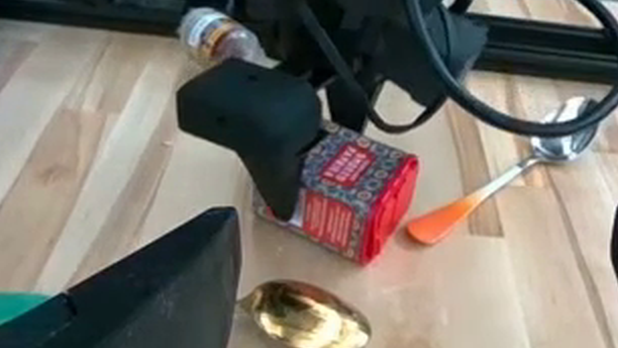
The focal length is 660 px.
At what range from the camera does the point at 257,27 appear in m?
0.543

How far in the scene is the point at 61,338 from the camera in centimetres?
6.8

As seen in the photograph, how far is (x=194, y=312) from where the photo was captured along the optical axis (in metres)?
0.089

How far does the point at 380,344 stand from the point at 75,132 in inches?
10.00

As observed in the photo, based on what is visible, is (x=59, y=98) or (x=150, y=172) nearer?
(x=150, y=172)

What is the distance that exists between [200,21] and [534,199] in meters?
0.285

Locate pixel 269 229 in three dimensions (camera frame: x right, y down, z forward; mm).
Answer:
(-22, 33, 407)

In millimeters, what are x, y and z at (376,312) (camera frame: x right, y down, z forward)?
(38, 75, 365)

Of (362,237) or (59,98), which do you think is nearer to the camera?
(362,237)

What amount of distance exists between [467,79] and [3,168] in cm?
35.5

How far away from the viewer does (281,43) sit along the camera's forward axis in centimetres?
34.9

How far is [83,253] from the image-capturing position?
0.383 m

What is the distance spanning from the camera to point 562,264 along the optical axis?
399mm

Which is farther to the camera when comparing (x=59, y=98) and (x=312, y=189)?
(x=59, y=98)

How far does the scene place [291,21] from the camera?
0.337m

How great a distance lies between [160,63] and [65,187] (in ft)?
0.495

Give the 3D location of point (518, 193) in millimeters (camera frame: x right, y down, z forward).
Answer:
(146, 13, 447)

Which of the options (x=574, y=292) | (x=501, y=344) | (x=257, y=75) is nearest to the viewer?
(x=257, y=75)

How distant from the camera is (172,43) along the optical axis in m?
0.562

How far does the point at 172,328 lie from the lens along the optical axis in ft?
0.270

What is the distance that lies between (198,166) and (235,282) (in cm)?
34.5

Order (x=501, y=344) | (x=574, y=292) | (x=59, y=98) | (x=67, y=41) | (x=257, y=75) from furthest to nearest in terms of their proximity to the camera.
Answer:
1. (x=67, y=41)
2. (x=59, y=98)
3. (x=574, y=292)
4. (x=501, y=344)
5. (x=257, y=75)

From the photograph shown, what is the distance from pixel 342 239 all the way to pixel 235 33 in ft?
0.680
